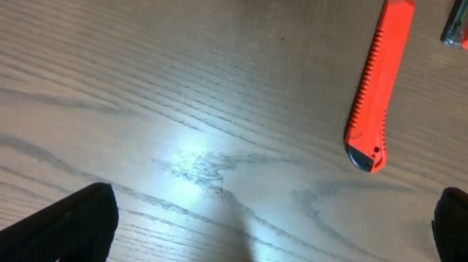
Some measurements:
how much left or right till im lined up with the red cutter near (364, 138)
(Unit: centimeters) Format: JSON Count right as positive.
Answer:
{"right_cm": 7.5}
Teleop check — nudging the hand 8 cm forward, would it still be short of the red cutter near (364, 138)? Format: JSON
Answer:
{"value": true}
